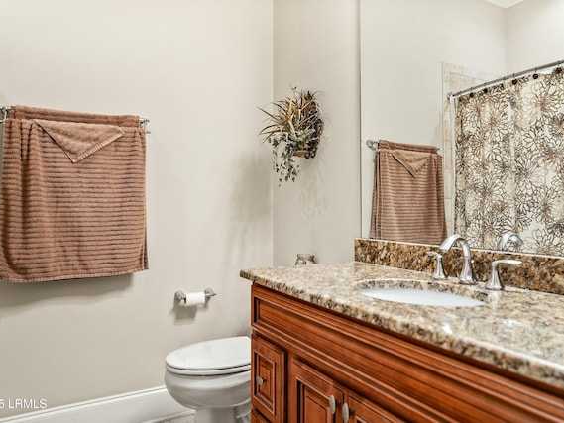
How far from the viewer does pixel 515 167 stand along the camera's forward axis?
125 cm

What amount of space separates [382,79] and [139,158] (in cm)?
129

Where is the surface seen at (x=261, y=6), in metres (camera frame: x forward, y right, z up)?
(2.55, -0.13, 1.33)

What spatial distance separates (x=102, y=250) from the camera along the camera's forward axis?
201cm

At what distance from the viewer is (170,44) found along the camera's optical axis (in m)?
2.28

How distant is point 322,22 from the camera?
2.07 meters

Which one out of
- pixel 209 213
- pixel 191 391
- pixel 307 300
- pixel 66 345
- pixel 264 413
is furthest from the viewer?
pixel 209 213

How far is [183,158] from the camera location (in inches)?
90.5

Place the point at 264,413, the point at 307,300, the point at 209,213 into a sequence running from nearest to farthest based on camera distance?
the point at 307,300, the point at 264,413, the point at 209,213

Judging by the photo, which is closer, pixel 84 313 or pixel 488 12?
pixel 488 12

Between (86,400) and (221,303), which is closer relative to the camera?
(86,400)

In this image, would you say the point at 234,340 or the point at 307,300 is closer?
the point at 307,300

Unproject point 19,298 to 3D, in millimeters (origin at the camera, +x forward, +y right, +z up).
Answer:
(1907, -1264, -420)

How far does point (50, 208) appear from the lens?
6.29 feet

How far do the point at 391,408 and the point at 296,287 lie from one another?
0.42 metres

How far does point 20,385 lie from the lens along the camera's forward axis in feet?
6.26

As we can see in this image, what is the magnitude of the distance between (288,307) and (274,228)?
1.33 metres

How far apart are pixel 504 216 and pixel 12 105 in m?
2.17

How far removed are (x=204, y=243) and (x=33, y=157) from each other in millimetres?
972

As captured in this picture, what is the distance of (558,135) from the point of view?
44.4 inches

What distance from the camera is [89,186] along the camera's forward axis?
6.53 feet

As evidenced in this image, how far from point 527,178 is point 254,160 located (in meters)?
1.62

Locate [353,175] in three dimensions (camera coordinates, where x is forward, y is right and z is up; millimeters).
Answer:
(1865, 339, 169)
